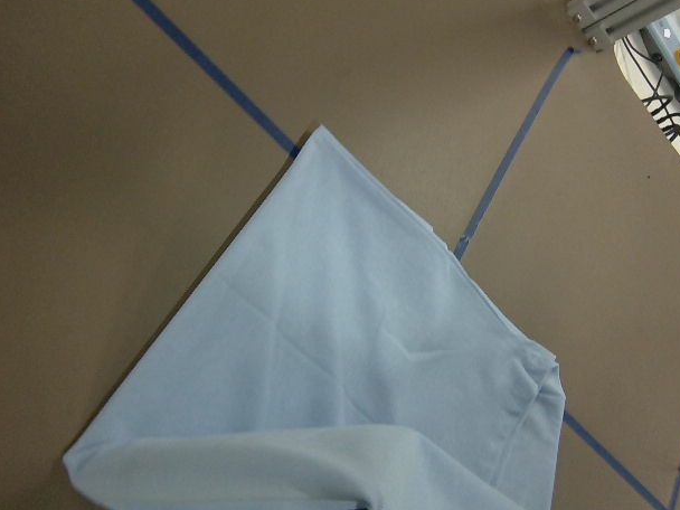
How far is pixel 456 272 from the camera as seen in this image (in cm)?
46.1

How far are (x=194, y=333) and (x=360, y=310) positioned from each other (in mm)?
130

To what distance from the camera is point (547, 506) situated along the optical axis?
477 millimetres

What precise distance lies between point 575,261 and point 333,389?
12.30 inches

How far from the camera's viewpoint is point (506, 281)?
1.613 ft

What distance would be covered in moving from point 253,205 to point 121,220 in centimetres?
9.0

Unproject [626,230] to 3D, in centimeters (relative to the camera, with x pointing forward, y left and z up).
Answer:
(60.1, -33.0, 2.8)

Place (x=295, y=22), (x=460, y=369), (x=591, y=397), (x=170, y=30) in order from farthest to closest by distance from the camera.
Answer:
(x=591, y=397), (x=460, y=369), (x=295, y=22), (x=170, y=30)

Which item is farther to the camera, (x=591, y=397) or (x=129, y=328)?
(x=591, y=397)

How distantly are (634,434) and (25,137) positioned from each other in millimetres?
620

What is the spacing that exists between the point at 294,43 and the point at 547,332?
13.95 inches

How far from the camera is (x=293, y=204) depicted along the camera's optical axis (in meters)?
0.389

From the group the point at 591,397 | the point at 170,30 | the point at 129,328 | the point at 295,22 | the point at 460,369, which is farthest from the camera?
the point at 591,397

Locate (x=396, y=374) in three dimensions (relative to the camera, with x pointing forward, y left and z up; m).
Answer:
(0.415, -0.045, -0.095)

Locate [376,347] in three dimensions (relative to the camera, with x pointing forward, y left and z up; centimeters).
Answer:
(40.9, -2.9, -7.3)

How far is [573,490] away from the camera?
498 mm

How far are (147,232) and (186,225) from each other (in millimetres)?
26

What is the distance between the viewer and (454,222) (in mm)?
470

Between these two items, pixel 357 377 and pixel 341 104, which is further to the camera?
pixel 341 104

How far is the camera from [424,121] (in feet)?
1.536

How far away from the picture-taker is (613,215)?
591 mm

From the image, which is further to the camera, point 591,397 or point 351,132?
point 591,397

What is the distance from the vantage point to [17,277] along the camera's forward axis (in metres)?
0.296
